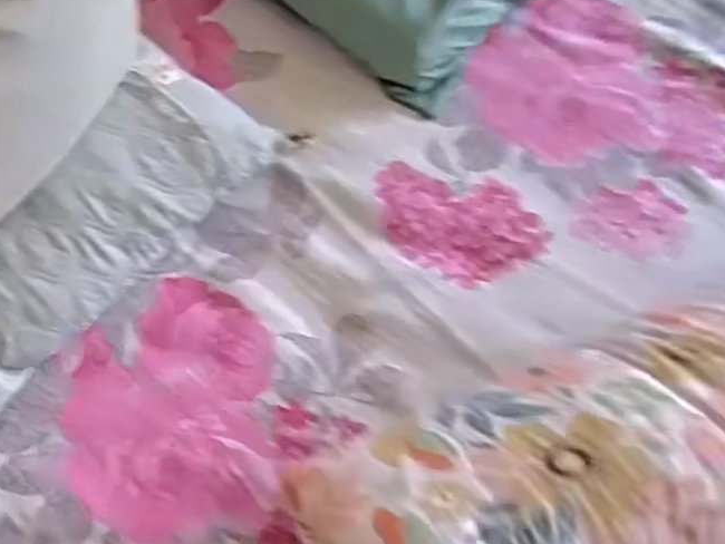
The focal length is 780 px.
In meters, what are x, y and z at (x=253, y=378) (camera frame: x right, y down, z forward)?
(-0.106, 0.101, 0.723)

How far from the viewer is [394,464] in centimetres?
58.9

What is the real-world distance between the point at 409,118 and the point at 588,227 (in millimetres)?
207

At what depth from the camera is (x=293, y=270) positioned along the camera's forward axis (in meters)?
0.775

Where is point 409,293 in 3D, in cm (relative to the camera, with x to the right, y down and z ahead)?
(3.7, 2.2, 77.0)

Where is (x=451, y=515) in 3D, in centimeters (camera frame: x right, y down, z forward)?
(5.5, 16.8, 55.8)

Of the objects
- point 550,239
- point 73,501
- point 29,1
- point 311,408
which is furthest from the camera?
point 550,239

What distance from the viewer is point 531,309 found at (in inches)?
30.07

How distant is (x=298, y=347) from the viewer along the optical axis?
0.743 metres

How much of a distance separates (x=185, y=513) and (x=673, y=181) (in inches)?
23.17

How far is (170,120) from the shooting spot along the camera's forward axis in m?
0.699

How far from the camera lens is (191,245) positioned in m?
0.760

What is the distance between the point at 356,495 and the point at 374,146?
0.378 metres

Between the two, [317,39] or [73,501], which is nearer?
[73,501]

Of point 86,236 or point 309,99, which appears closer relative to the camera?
point 86,236

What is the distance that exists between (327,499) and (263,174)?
1.133 feet

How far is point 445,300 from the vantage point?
2.535ft

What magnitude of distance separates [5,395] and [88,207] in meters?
0.183

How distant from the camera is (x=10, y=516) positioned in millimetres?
612

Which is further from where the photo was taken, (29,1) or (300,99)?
(300,99)

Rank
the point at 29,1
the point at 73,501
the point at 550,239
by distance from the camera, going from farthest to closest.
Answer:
the point at 550,239
the point at 73,501
the point at 29,1

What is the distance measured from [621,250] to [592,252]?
0.025 metres

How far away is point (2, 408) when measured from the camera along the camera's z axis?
634 millimetres
